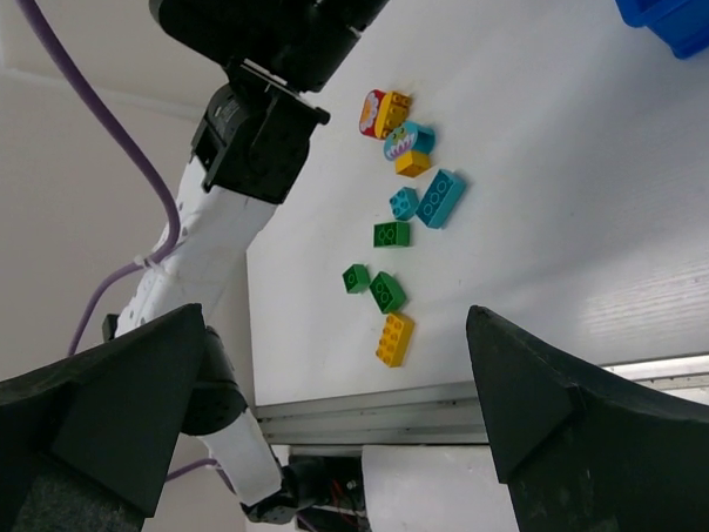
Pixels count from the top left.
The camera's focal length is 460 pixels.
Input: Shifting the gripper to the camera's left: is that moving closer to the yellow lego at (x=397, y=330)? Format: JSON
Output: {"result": "no"}
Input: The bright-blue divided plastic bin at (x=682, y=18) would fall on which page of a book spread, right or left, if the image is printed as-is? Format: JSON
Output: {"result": "right"}
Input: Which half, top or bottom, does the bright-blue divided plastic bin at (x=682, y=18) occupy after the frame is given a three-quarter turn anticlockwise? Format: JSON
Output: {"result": "bottom"}
